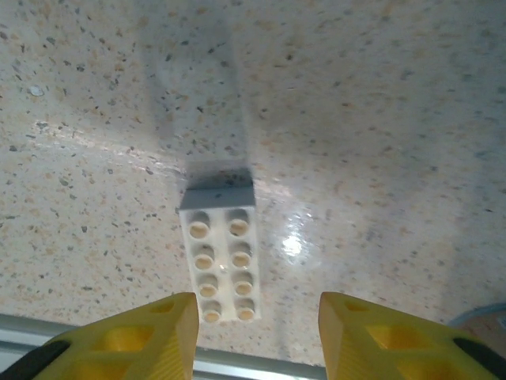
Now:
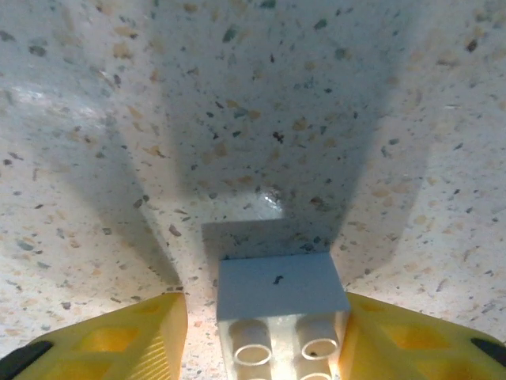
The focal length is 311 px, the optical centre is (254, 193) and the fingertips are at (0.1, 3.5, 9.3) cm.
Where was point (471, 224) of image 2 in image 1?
[330, 164]
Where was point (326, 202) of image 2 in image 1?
[235, 149]
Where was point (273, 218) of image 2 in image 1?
[205, 160]
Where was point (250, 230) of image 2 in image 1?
[193, 169]
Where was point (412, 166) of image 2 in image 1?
[279, 124]
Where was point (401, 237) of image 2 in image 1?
[288, 174]
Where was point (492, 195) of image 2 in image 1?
[335, 144]
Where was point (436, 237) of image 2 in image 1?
[311, 175]
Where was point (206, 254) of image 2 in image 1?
[169, 187]
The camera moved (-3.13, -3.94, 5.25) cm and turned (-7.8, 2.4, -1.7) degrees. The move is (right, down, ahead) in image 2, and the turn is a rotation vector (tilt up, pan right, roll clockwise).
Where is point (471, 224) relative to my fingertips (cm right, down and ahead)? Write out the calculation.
Same point in image 1: (330, 164)
Lens distortion: small
Corrected for the turn = (330, 164) rotated by (7.8, -2.4, 1.7) degrees = (319, 123)
Parallax in x = 319 - 471 = -152 px
Pixels from centre = 319 - 254 = 65 px
Depth = (focal length * move right - pixels from centre * move ahead) / parallax = (311 * (-3.13) - 65 * 5.25) / (-152) = (-973.43 - 341.25) / (-152) = -1314.68 / (-152) = 8.6 cm
Right of the camera = (x - centre x) * depth / focal length = (471 - 254) * 8.6 / 311 = 6.0 cm
Down from the camera = (y - centre y) * depth / focal length = (224 - 193) * 8.6 / 311 = 0.9 cm
From the fingertips = (right, down, depth) - fingertips = (6.0, 0.9, 8.6) - (0.1, 3.5, 9.3) = (5.9, -2.6, -0.7) cm
Would closing now pinch that exact spot? no
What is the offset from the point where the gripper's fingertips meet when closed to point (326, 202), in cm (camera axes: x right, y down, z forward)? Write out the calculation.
Same point in image 1: (235, 149)
Lens distortion: small
Corrected for the turn = (235, 149) rotated by (7.8, -2.4, 1.7) degrees = (223, 104)
Parallax in x = 223 - 326 = -103 px
Pixels from centre = 223 - 254 = -31 px
Depth = (focal length * move right - pixels from centre * move ahead) / parallax = (311 * (-3.13) - (-31) * 5.25) / (-103) = (-973.43 - (-162.75)) / (-103) = -810.68 / (-103) = 7.9 cm
Right of the camera = (x - centre x) * depth / focal length = (326 - 254) * 7.9 / 311 = 1.8 cm
Down from the camera = (y - centre y) * depth / focal length = (202 - 193) * 7.9 / 311 = 0.2 cm
From the fingertips = (right, down, depth) - fingertips = (1.8, 0.2, 7.9) - (0.1, 3.5, 9.3) = (1.7, -3.3, -1.4) cm
Would closing now pinch that exact spot? no
